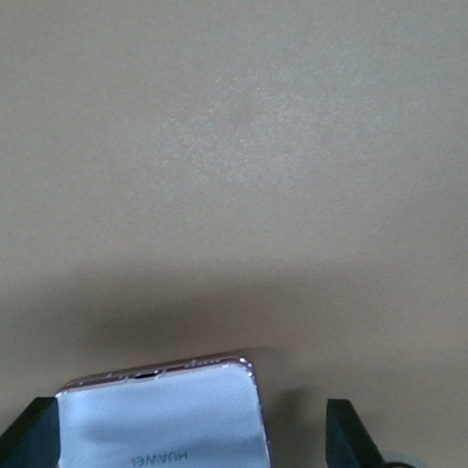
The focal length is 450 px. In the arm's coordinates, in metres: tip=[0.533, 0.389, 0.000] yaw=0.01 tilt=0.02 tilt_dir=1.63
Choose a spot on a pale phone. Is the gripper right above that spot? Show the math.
Pale phone: pixel (165, 438)
Where the gripper would land: (193, 409)
Offset right in the picture ~ -0.009 m
Offset up in the picture ~ -0.005 m
Picture right, in the arm's axes = (cos(yaw), sin(yaw)) = (cos(0.01), sin(0.01)) = (1.000, 0.010)
Picture up, in the arm's axes = (-sin(yaw), cos(yaw)) = (-0.010, 1.000)
Move = offset right * picture right + offset up * picture up = -0.009 * (1.000, 0.010) + (-0.005) * (-0.010, 1.000) = (-0.009, -0.005) m
Target = tip + move = (0.533, 0.389) + (-0.009, -0.005) = (0.524, 0.384) m
Distance to move = sqrt((-0.009)**2 + (-0.005)**2) = 0.010 m
Lined up (within 0.02 m)? 0.010 < 0.02, so yes
